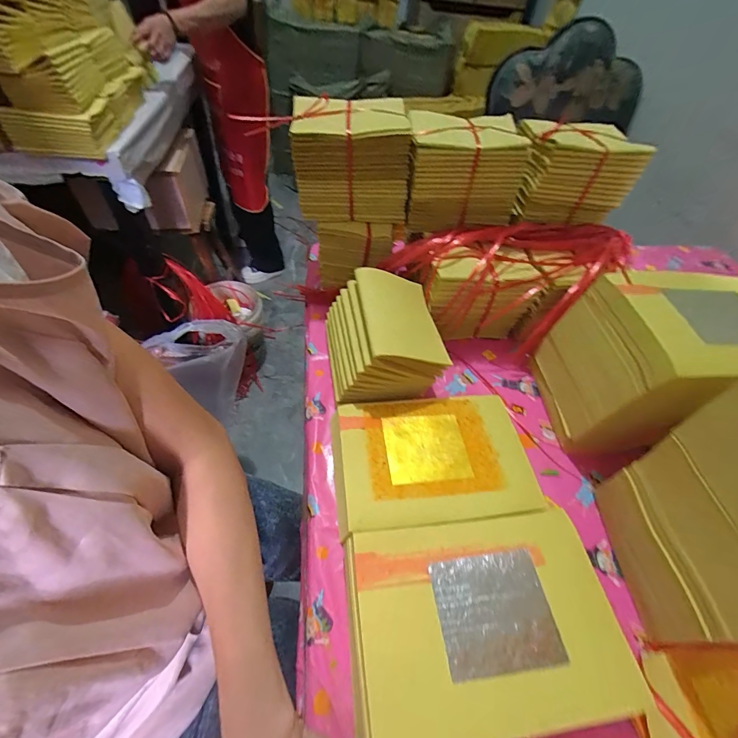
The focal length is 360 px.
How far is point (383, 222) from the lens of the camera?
1.885 feet

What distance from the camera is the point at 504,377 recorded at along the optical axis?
58.0cm

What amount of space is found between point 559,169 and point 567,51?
64.5cm

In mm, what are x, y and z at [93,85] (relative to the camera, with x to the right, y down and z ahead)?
(-607, -623, 796)

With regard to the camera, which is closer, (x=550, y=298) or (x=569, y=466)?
(x=569, y=466)

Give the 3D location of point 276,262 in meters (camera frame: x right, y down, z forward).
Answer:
(-0.473, -0.544, 1.843)

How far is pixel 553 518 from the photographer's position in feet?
1.276

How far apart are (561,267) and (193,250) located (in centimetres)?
124.8

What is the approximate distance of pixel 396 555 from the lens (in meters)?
0.352

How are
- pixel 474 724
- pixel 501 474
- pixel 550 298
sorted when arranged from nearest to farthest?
1. pixel 474 724
2. pixel 501 474
3. pixel 550 298

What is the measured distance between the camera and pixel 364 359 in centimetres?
44.7

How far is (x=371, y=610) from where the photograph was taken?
32.2cm

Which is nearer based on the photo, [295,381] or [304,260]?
[295,381]

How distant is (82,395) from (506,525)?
0.389 metres

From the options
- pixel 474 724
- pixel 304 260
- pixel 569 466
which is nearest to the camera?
pixel 474 724

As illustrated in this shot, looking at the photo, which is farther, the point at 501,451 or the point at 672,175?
the point at 672,175

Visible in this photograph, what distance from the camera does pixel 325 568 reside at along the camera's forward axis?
389 millimetres

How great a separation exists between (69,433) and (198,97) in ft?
5.813

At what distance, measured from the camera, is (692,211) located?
0.881 m

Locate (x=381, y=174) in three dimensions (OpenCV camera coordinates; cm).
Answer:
(1.8, -27.9, 51.9)

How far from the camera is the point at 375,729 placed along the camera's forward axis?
0.275 m

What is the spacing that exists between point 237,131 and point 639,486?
168.2cm

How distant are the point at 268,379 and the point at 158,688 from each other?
1.160 m
